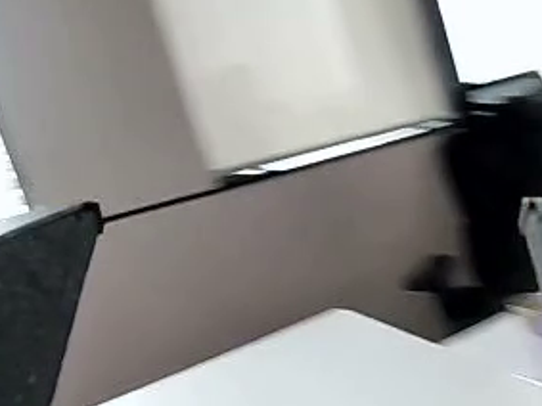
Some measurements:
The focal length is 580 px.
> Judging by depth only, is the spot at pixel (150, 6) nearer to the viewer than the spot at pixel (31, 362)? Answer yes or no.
no
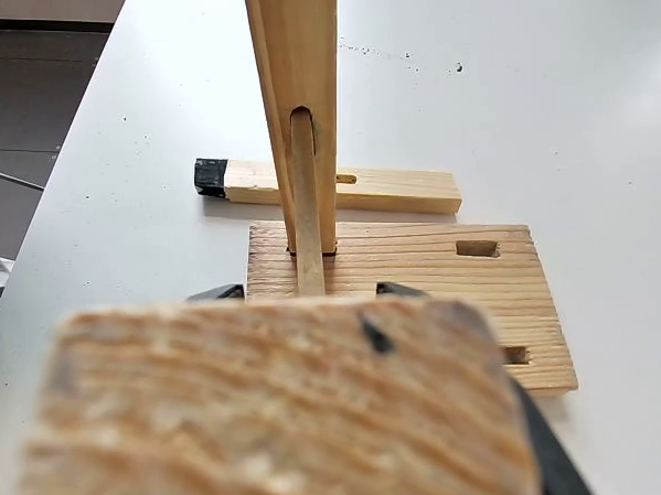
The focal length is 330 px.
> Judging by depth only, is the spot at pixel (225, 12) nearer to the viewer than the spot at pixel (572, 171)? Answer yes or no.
no
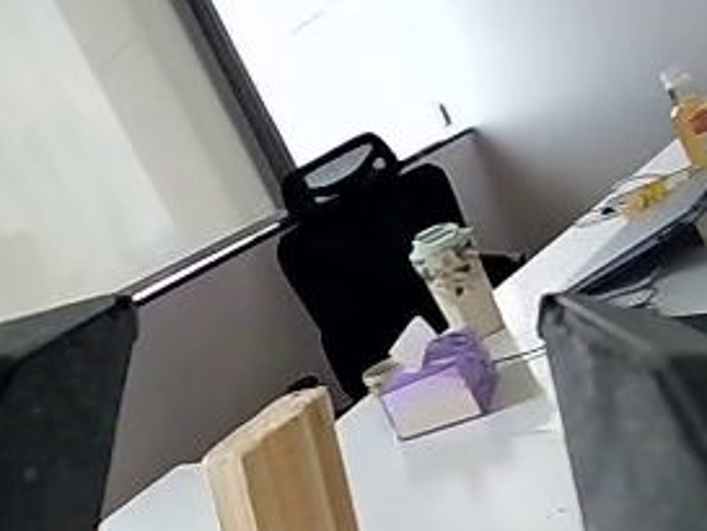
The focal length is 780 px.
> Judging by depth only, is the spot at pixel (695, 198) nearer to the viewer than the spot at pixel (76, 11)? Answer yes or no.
yes
